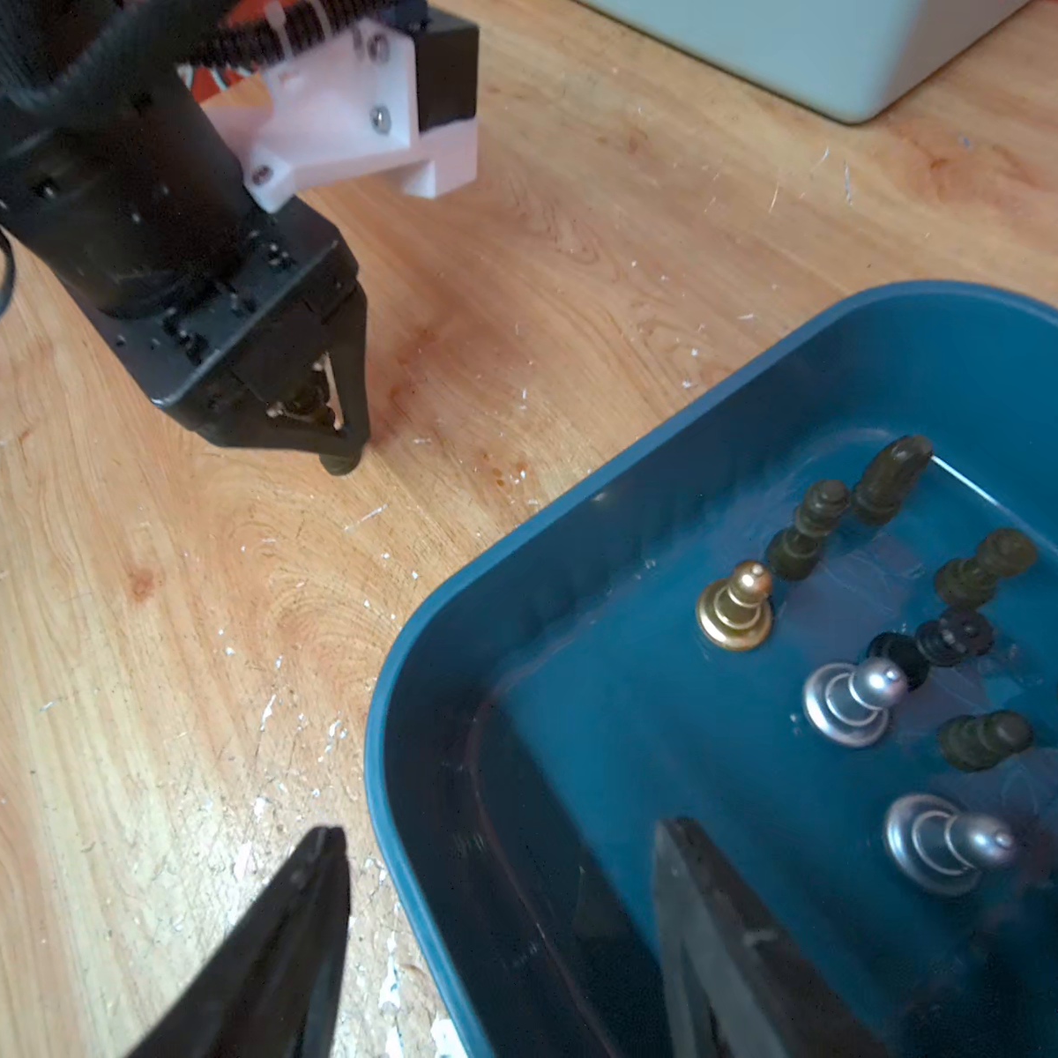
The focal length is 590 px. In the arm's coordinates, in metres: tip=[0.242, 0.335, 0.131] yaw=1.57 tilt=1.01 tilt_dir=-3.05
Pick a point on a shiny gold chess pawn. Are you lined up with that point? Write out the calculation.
Shiny gold chess pawn: pixel (733, 611)
Going straight down, the gripper lands at: (553, 874)
Gap right in the image ~ 0.067 m
Gap up in the image ~ 0.075 m
Image right, in the arm's axes = (cos(yaw), sin(yaw)) = (cos(1.57), sin(1.57)) = (0.001, 1.000)
Image up, in the arm's axes = (-sin(yaw), cos(yaw)) = (-1.000, 0.001)
Move = gap right * image right + gap up * image up = 0.067 * (0.001, 1.000) + 0.075 * (-1.000, 0.001) = (-0.075, 0.067) m
Target = tip + move = (0.242, 0.335) + (-0.075, 0.067) = (0.167, 0.402) m
Distance to move = sqrt((-0.075)**2 + 0.067**2) = 0.101 m
Lined up (within 0.02 m)? 0.101 >= 0.02, so no
